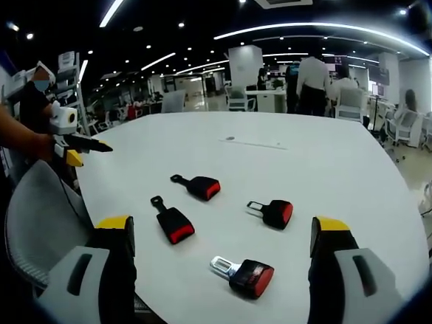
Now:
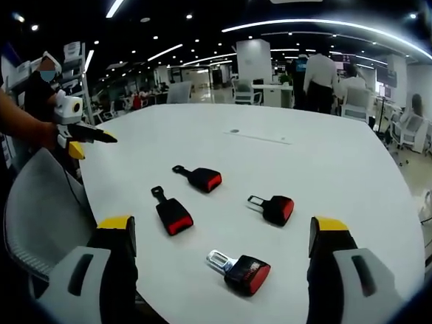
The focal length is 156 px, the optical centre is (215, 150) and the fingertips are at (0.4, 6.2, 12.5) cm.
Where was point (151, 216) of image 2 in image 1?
[151, 225]
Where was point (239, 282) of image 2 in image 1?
[243, 286]
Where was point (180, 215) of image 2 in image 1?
[181, 223]
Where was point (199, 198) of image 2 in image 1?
[198, 206]
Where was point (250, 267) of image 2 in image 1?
[254, 270]
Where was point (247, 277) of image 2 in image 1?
[252, 280]
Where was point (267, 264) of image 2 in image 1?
[271, 267]
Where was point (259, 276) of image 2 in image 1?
[263, 279]
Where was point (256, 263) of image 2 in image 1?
[260, 266]
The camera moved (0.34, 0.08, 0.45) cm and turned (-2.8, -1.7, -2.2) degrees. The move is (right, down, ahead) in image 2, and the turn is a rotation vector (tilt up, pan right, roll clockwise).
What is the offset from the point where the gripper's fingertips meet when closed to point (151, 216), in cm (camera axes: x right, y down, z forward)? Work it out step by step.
Same point in image 1: (151, 225)
Lens distortion: too large to triangulate
Depth ≈ 27.8 cm
Right of the camera ≈ -13.2 cm
Down from the camera ≈ 13.5 cm
From the fingertips = (right, down, depth) - fingertips = (-13.2, 13.5, 27.8) - (0.4, 6.2, 12.5) = (-13.6, 7.3, 15.3) cm
Would closing now pinch that exact spot? no
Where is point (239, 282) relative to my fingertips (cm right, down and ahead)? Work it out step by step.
Same point in image 1: (243, 286)
Lens distortion: too large to triangulate
Depth ≈ 13.6 cm
Right of the camera ≈ 2.8 cm
Down from the camera ≈ 15.9 cm
From the fingertips = (right, down, depth) - fingertips = (2.8, 15.9, 13.6) - (0.4, 6.2, 12.5) = (2.4, 9.7, 1.1) cm
Would closing now pinch that exact spot? no
